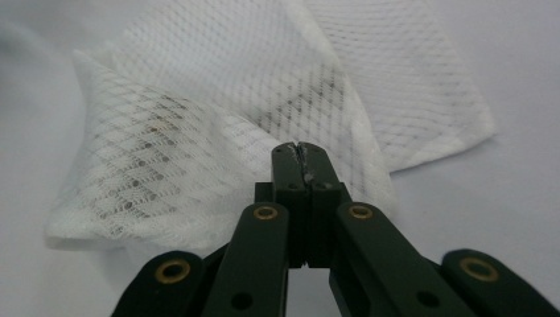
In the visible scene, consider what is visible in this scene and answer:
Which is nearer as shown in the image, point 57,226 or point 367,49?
point 57,226

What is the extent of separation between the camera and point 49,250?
6.65 inches

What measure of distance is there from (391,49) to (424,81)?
29mm

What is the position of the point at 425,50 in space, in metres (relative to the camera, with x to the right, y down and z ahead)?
(0.084, -0.062, 0.164)

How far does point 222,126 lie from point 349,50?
93mm

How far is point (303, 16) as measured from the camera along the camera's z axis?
0.192 meters

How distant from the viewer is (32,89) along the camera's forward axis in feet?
0.751

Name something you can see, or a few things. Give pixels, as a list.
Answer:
- mesh cloth [198,144]

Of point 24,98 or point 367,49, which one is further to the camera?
point 24,98

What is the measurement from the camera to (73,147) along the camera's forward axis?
196mm

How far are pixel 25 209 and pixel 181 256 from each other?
0.191 m

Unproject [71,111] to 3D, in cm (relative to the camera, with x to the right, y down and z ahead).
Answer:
(-15.3, -3.4, 21.0)

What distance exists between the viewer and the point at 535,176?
5.05 inches

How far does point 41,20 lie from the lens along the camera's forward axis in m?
0.264

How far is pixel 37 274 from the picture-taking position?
16.5 centimetres

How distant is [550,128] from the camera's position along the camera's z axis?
0.441ft

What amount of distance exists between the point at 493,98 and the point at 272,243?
14.8cm
